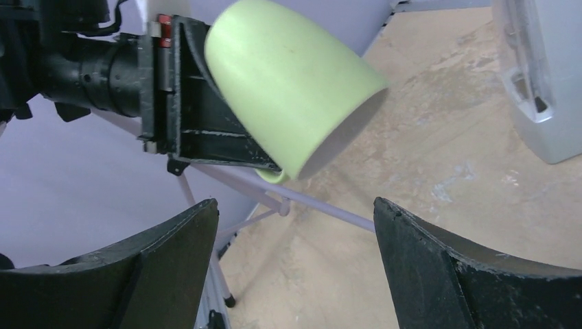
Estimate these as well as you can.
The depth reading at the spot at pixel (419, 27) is 22 inches.
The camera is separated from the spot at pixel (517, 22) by 9 inches.
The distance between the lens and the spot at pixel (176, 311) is 4 inches.
